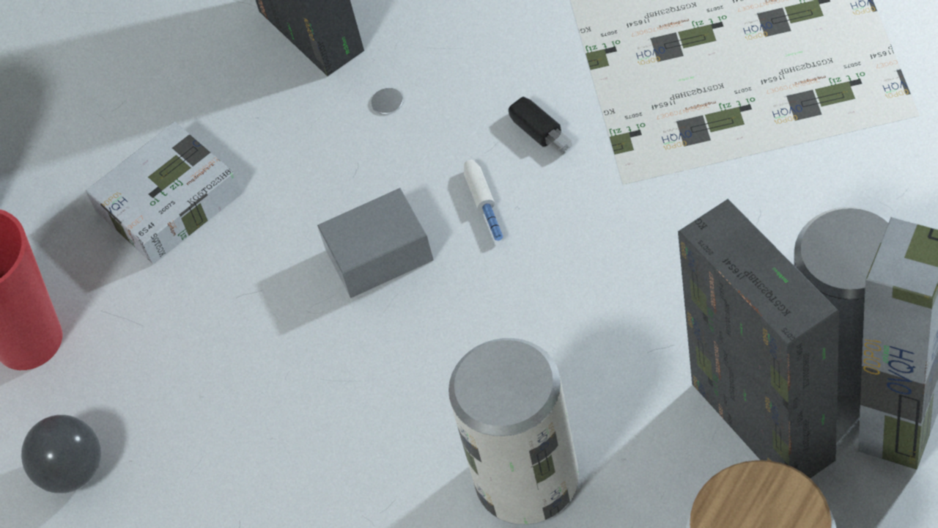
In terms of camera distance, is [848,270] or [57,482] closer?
[848,270]

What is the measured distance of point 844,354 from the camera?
1.24 meters

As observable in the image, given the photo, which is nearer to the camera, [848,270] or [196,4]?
[848,270]

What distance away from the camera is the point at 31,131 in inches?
59.04

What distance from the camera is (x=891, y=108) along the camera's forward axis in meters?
1.40

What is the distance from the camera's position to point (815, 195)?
1.37 m

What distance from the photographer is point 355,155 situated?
1.45 m

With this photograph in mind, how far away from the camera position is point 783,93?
1423mm

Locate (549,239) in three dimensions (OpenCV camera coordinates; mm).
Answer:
(55, -17, 1381)

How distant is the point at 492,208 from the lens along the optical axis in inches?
54.84

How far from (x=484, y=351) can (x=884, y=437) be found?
0.828 ft

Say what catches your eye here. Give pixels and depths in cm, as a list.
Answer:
- box (164, 192): 141.6 cm
- plug (481, 196): 139.4 cm

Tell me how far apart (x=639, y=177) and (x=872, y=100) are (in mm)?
172

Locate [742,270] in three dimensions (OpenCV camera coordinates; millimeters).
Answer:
(154, 4, 1137)

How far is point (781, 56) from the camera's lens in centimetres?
144.1

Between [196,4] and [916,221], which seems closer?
[916,221]

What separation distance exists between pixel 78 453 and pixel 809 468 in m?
0.46

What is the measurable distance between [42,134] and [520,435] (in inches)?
20.30
